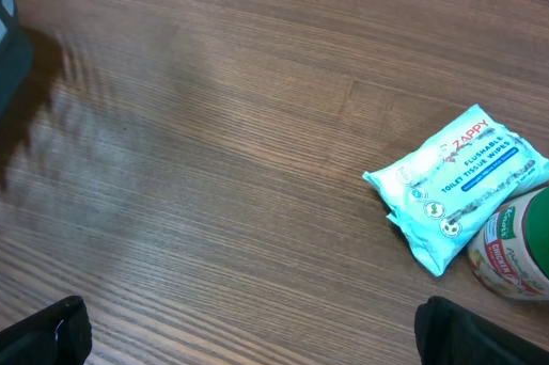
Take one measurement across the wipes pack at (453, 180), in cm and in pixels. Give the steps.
Real size: about 10.6 cm
Edge pixels: (400, 226), (510, 132)
Size in the image = sqrt((510 - 400)^2 + (226 - 132)^2) = 145 px
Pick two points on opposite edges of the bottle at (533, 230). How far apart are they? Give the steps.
Real size: about 6.6 cm
Edge pixels: (533, 191), (533, 299)
Size in the image = 299 - 191 = 108 px
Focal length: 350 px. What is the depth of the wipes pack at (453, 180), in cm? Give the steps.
Depth = focal length * real size / size in the image = 350 * 10.6 / 145 = 25.6 cm
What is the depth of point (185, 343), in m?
0.237
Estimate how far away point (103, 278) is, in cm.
24.9
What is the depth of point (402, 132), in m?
0.287
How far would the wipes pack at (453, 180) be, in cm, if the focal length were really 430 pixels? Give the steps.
Depth = focal length * real size / size in the image = 430 * 10.6 / 145 = 31.4 cm
